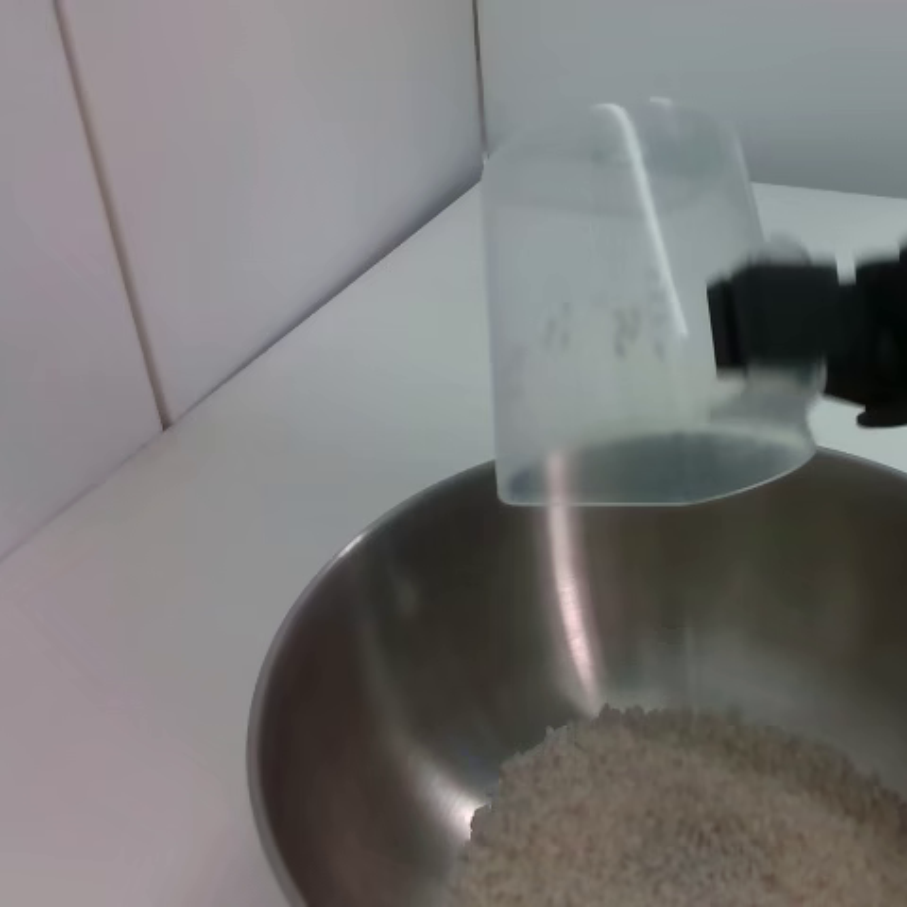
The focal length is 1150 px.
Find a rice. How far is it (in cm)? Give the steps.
Position in the image: (637, 807)
Endpoints: (484, 807), (906, 807)
Apparent size = 906 − 484 = 422 px
Real size ≈ 12.9 cm
Depth = focal length × real size / apparent size = 1150 × 12.9 / 422 = 35.2 cm
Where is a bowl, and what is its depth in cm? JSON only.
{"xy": [839, 605], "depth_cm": 38.2}
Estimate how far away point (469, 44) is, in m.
0.793
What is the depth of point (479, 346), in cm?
61.3
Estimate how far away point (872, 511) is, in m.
0.374
